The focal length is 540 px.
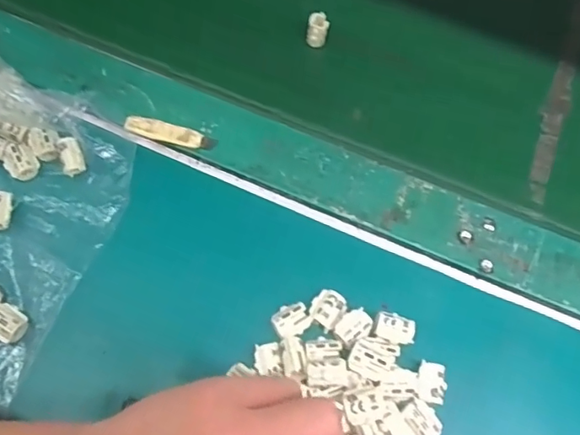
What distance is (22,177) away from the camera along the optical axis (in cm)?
33.1

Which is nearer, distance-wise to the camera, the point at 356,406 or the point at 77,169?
the point at 356,406

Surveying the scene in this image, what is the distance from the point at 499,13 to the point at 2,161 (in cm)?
39.3

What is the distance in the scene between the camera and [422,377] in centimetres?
31.3

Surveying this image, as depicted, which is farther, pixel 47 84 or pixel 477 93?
pixel 477 93

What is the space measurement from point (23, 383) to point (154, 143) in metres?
0.167

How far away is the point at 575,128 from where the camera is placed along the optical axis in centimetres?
45.0

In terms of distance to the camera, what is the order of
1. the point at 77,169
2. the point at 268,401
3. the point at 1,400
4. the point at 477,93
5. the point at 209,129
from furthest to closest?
the point at 477,93, the point at 209,129, the point at 77,169, the point at 1,400, the point at 268,401

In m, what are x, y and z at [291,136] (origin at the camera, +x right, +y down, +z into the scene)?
(0.001, -0.056, 0.371)

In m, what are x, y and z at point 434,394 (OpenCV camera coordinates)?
(0.082, 0.101, 0.310)

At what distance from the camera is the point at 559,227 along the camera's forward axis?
372 mm

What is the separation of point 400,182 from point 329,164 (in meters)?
0.049

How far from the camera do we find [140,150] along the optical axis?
334 millimetres

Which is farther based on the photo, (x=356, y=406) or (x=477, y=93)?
(x=477, y=93)

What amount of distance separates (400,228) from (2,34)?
30.6cm

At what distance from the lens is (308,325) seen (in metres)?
0.318

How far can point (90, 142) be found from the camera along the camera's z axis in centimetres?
33.0

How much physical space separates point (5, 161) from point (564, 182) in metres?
0.417

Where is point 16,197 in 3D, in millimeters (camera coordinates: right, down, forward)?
(-170, -12, 326)

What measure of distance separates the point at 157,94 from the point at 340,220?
15.4cm

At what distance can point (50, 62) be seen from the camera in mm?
370

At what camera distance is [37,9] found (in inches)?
15.43

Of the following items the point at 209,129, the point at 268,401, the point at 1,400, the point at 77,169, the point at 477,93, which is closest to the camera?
the point at 268,401
